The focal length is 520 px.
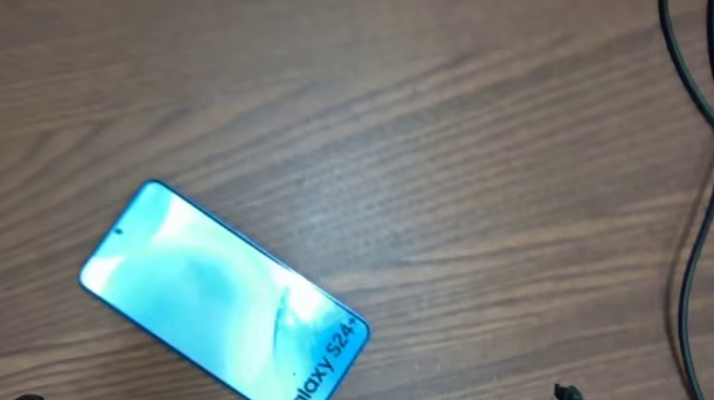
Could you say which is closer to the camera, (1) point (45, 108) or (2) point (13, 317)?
(2) point (13, 317)

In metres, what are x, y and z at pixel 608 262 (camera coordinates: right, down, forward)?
(0.157, 0.040, 0.342)

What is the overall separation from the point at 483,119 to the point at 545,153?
4.6cm

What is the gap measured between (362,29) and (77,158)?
192 millimetres

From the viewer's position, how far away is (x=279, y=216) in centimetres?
31.1

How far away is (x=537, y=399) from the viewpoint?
1.045ft

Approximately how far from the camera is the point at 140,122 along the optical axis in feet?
1.01

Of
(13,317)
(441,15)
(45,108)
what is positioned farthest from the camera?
(441,15)

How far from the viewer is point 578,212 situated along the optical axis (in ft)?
1.13

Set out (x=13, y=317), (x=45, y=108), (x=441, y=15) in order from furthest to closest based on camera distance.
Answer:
(x=441, y=15), (x=45, y=108), (x=13, y=317)

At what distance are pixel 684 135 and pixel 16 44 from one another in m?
0.43

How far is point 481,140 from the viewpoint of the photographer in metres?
0.34

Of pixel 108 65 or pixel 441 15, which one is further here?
pixel 441 15

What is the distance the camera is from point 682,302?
1.114ft

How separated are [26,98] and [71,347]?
0.493 ft

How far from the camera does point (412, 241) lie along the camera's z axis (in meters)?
0.32

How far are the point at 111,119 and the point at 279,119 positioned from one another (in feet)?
0.33

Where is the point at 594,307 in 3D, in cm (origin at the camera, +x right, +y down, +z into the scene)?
(14.7, 6.7, 33.5)

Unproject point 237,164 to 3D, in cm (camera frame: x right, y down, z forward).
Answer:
(-7.3, -2.1, 31.2)

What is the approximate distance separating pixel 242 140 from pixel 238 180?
0.082 ft

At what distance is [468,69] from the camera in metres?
0.35

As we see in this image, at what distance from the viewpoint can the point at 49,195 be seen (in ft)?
0.95

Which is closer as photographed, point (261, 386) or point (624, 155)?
point (261, 386)
